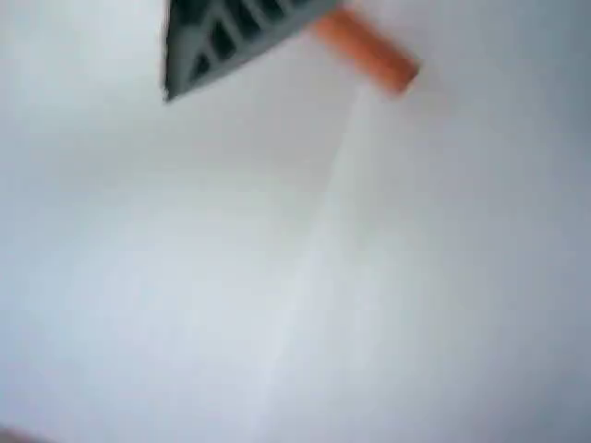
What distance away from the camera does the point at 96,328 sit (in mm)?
188

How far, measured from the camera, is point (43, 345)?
0.595 feet

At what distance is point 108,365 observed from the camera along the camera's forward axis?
0.607 feet

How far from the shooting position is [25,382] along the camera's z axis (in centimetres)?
17.5

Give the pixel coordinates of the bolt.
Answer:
[368,55]

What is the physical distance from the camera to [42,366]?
0.587 feet

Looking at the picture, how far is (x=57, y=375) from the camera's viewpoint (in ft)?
0.587

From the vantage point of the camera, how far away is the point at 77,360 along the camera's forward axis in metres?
0.183

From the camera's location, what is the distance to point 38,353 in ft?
0.591
